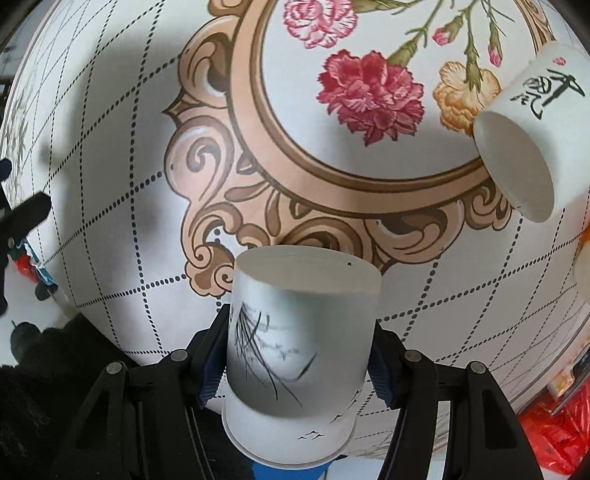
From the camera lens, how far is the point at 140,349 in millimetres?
172

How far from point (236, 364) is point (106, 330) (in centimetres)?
20.1

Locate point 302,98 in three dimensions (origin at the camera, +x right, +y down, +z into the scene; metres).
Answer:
(0.003, -0.063, 0.091)

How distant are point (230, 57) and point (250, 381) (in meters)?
0.140

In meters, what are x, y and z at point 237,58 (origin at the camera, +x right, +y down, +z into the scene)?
(-0.027, -0.086, 0.085)

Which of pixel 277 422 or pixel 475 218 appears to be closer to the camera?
pixel 277 422

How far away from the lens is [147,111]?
3.77 inches

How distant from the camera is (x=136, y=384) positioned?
5.6 centimetres

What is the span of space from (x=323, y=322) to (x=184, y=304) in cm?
11.1

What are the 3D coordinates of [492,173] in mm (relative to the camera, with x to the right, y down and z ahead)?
(104, -36, 88)

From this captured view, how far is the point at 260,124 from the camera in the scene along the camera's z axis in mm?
97

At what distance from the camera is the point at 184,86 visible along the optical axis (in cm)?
9.1

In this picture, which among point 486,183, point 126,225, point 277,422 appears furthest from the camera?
point 126,225

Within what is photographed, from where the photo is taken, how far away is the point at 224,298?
5.27 inches

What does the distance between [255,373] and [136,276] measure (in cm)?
12.0

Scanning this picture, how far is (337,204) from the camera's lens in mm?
107

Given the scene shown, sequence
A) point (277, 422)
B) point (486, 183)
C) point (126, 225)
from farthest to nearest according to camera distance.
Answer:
point (126, 225)
point (486, 183)
point (277, 422)

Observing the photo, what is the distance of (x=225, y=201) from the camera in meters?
0.112

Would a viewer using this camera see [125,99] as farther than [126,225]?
No

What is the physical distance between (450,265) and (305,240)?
0.083 m

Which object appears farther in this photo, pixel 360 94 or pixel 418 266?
pixel 418 266

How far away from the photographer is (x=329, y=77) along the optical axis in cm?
8.6

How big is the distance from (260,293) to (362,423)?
231 millimetres
